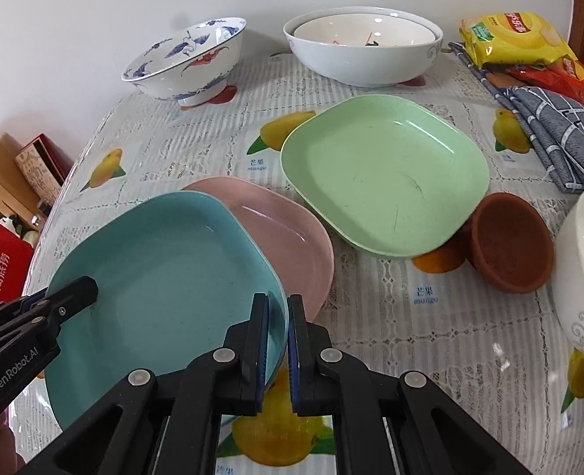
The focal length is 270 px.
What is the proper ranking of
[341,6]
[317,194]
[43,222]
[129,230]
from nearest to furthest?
[129,230]
[317,194]
[341,6]
[43,222]

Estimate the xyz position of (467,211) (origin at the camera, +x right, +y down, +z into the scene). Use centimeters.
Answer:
(11.4, -1.6, 15.0)

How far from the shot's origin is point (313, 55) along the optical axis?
23.7cm

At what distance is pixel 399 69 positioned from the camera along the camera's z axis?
22.2cm

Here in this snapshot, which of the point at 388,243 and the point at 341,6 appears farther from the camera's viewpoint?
the point at 341,6

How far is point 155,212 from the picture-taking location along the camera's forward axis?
164mm

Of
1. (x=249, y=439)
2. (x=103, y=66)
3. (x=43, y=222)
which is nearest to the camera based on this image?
(x=249, y=439)

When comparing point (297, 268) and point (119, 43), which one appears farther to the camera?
point (119, 43)

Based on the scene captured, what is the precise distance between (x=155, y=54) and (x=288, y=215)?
35.8 cm

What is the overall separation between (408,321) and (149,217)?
17.9cm

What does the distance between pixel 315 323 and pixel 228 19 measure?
0.40 metres

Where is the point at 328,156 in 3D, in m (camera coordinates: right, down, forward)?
(0.032, -0.069, 0.225)

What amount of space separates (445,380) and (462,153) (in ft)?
0.56

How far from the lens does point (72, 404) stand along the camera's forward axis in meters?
0.10

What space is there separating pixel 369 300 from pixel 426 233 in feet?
0.21

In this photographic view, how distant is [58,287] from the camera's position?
12.8 centimetres

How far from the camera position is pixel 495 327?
0.14 m

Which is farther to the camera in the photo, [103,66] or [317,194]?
[103,66]

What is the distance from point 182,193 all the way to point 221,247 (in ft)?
0.15

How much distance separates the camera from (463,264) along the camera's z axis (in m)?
0.16

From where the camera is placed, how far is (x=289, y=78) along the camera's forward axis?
1.018ft

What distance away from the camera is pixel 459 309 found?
5.85 inches

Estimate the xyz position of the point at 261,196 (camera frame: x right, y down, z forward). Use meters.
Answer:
(-0.021, -0.029, 0.189)
